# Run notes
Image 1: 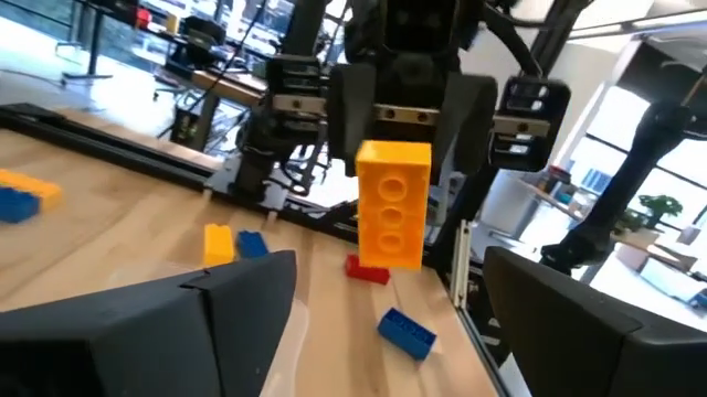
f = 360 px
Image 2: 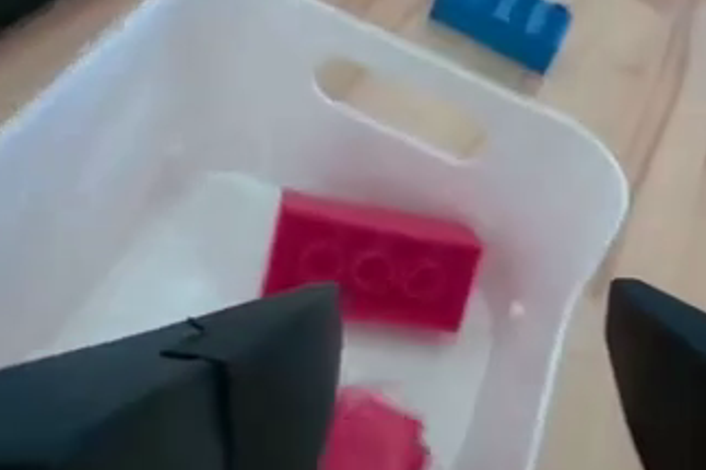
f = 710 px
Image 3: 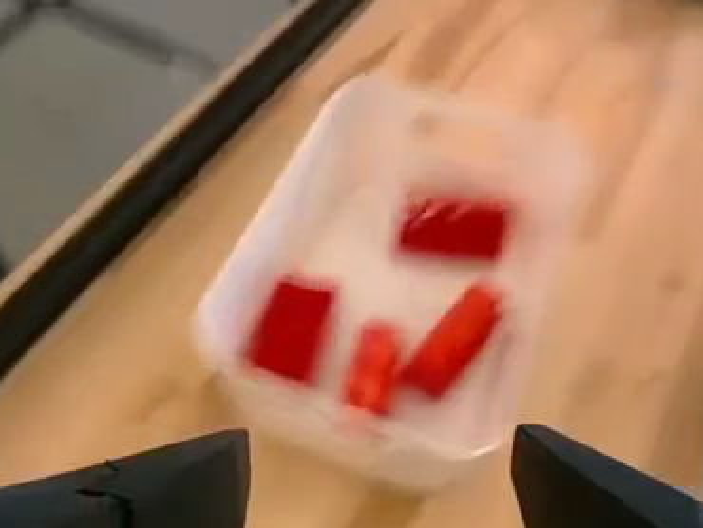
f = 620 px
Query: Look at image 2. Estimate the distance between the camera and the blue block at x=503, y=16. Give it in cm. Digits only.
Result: 34.4
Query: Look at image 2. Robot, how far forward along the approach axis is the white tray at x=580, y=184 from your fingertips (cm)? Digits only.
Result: 9.8
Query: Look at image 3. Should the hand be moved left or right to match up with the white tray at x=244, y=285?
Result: left
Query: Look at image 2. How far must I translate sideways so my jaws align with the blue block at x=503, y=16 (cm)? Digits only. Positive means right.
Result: 3.3
